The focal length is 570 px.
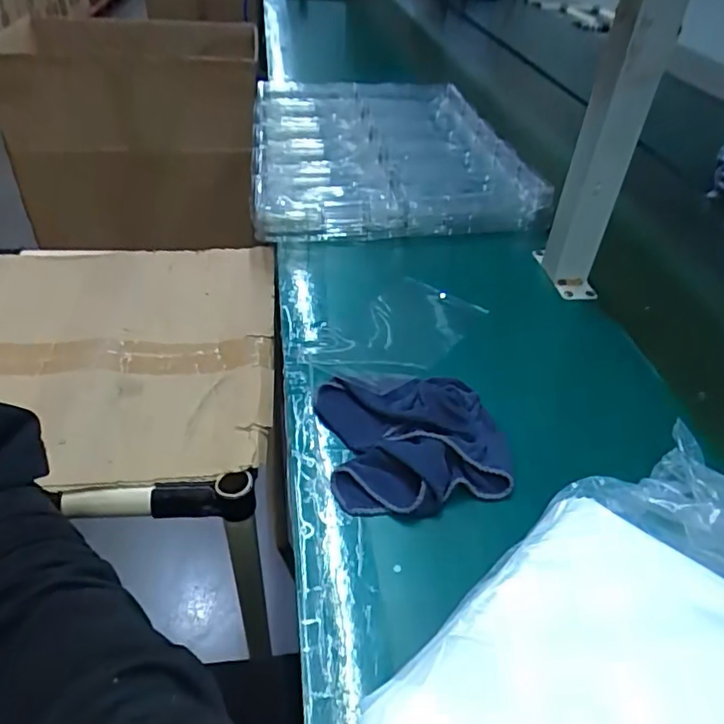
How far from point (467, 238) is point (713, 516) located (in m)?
0.44

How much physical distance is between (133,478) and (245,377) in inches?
5.56

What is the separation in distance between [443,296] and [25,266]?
502 millimetres

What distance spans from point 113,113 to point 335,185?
2.078 feet

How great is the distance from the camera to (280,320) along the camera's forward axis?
571 mm

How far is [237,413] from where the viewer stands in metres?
0.52

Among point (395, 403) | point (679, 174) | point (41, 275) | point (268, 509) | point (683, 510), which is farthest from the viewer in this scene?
point (679, 174)

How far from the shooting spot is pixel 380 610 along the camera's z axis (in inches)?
14.04

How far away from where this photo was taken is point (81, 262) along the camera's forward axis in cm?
70.6

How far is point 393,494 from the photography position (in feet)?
1.35

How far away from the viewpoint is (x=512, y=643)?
0.986ft

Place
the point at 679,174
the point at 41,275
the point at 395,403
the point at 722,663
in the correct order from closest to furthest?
the point at 722,663, the point at 395,403, the point at 41,275, the point at 679,174

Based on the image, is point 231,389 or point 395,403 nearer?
point 395,403

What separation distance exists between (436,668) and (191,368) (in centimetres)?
38.3

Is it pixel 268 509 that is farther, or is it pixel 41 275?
pixel 41 275

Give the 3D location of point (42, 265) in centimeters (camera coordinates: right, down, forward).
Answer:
(-38.8, -11.7, 69.2)

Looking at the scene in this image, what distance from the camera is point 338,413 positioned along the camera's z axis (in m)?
0.47

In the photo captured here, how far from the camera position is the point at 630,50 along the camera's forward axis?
48.6cm

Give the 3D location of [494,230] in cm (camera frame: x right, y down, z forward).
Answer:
(16.7, -16.6, 71.8)

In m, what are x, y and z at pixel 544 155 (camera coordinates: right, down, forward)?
(0.292, -0.329, 0.909)

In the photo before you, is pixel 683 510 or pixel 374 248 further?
pixel 374 248

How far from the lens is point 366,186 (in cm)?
77.3

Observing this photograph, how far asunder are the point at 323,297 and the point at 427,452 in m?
0.23
